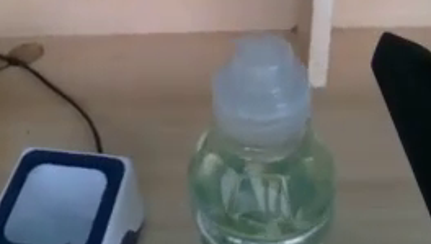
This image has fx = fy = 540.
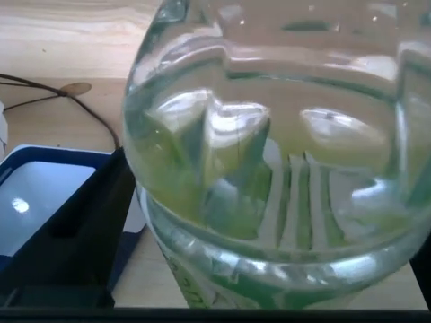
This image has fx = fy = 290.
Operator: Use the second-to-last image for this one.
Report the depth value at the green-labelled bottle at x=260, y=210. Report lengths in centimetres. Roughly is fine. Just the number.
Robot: 24
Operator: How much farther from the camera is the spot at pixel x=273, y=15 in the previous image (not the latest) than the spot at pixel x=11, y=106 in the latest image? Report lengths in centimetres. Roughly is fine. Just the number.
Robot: 21
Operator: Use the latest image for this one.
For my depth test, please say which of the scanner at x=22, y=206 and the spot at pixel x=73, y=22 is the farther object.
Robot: spot at pixel x=73, y=22
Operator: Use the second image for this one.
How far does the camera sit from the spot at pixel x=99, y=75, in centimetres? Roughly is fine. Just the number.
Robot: 47
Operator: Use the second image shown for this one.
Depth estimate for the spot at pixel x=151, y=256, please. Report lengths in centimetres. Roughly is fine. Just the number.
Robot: 22
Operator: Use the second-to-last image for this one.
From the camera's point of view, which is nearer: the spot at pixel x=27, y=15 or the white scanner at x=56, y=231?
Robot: white scanner at x=56, y=231
